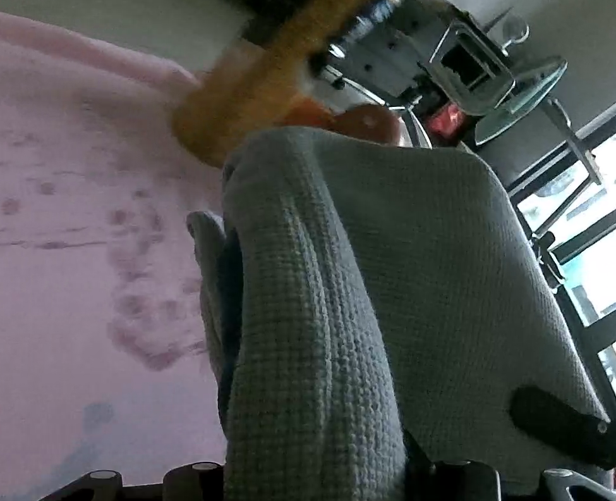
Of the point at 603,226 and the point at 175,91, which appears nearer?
the point at 175,91

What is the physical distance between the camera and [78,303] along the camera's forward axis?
0.258 meters

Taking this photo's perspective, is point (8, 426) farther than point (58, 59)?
No

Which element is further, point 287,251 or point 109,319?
point 109,319

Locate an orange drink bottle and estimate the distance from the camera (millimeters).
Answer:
[284,52], 354 millimeters

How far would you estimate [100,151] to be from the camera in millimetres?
348

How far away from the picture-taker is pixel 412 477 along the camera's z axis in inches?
3.84

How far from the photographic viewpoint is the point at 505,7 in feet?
8.027

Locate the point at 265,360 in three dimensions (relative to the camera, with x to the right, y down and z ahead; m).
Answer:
(-0.009, 0.024, 0.100)

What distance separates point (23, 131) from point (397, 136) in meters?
0.347

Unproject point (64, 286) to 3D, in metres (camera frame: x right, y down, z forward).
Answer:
(-0.149, 0.017, 0.257)

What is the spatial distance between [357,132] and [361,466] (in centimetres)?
40.5

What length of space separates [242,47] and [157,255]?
18.4 cm

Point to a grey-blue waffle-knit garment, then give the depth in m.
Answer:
(334, 299), 0.112 m

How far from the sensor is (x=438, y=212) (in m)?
0.171

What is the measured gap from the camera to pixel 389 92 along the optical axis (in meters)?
2.358

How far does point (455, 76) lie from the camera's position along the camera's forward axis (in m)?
1.984

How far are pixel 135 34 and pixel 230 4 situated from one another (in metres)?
0.822

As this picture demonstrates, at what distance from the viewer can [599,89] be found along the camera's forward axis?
2331mm
